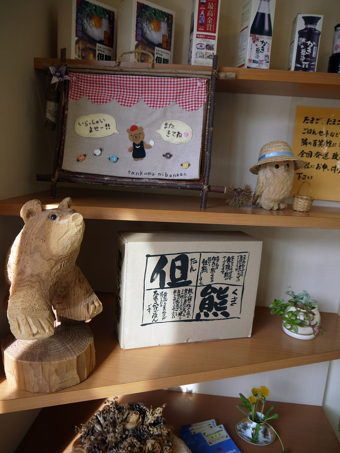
Operator: What's nearer the camera in this picture, the floral saucer at pixel (247,432) or the carved wooden bear statue at pixel (47,272)?
Robot: carved wooden bear statue
Operator: What's nearer the camera in this picture, the cardboard box at pixel (185,285) or the point at (44,325)?
Robot: point at (44,325)
Operator: What's nearer the camera in this picture, the point at (323,195) or the point at (90,132)?
Robot: point at (90,132)
Operator: What's nearer the camera in this picture, the point at (296,374) or the straw hat at pixel (276,155)?
Robot: straw hat at pixel (276,155)
Operator: What's the 3D distance the floral saucer at pixel (247,432) to the carved wooden bear statue at pixel (47,272)? [mm]
Robot: 695
Operator: What's the distance from my viewpoint to the white ceramic pot at pixel (304,330)? [mm]
Robot: 942
